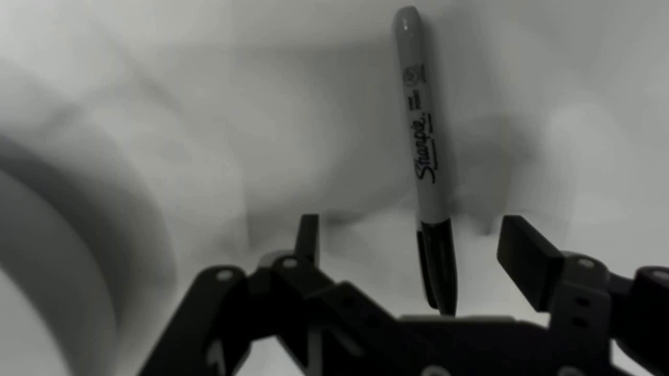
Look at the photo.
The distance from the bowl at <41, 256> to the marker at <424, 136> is 14 cm.
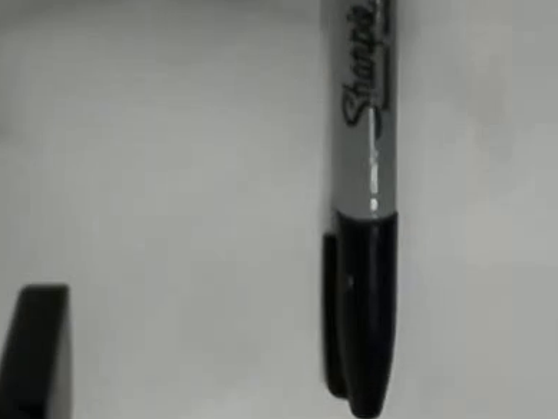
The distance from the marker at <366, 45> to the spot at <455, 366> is 9 cm.
